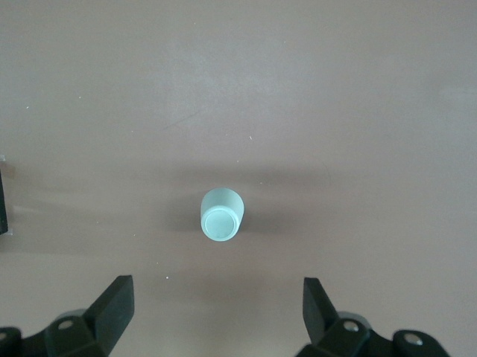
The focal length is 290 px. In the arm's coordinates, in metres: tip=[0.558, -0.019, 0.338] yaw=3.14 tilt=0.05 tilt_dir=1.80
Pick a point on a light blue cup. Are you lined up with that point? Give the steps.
Light blue cup: pixel (222, 207)
Going straight down, the gripper lands at: (230, 182)
Offset right in the image ~ -0.010 m
Offset up in the image ~ -0.025 m
Image right, in the arm's axes = (cos(yaw), sin(yaw)) = (cos(3.14), sin(3.14)) = (-1.000, 0.002)
Image up, in the arm's axes = (-sin(yaw), cos(yaw)) = (-0.002, -1.000)
Move = offset right * image right + offset up * image up = -0.010 * (-1.000, 0.002) + (-0.025) * (-0.002, -1.000) = (0.010, 0.025) m
New position = tip + move = (0.558, -0.019) + (0.010, 0.025) = (0.568, 0.006) m
Length of the move = sqrt(0.010**2 + 0.025**2) = 0.027 m
Lined up (within 0.02 m)? 0.027 >= 0.02, so no
